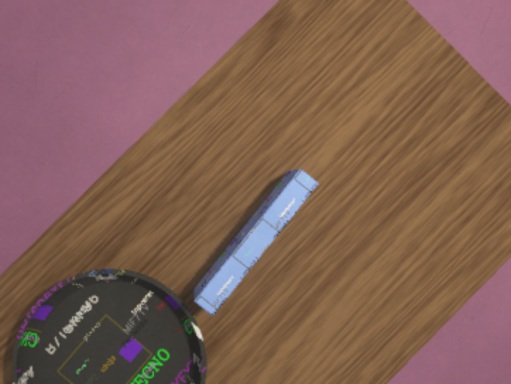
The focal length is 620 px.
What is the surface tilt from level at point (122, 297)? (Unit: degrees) 0
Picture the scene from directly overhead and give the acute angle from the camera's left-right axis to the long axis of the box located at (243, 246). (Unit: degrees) 51
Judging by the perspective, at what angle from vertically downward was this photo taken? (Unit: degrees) 6
